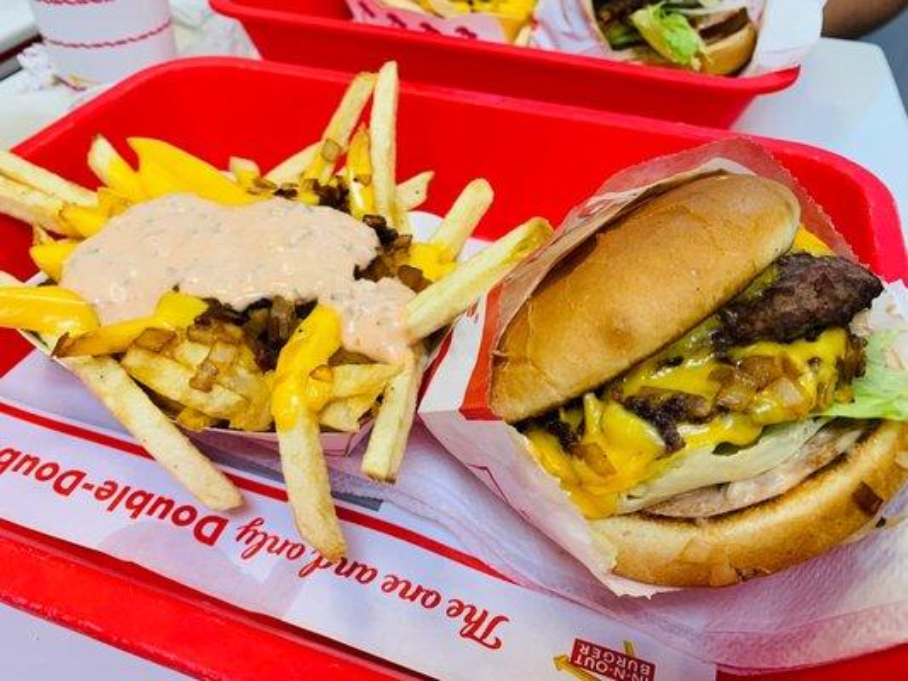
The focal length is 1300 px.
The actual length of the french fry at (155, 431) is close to 0.067 m.
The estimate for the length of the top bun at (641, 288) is 0.101 m.
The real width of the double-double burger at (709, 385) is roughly 0.103 m.
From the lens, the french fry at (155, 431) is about 0.390 m away.
